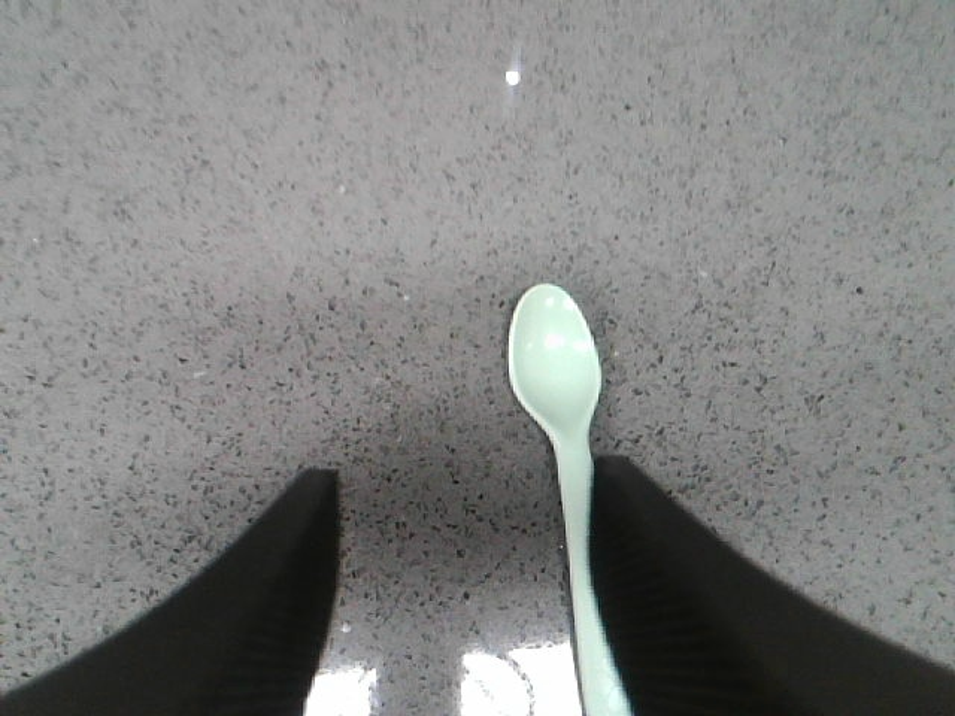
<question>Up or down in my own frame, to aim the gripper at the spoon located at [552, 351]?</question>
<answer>down</answer>
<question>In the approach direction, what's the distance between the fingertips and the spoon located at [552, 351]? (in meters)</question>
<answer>roughly 0.138 m</answer>
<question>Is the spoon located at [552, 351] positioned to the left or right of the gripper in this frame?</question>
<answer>right</answer>
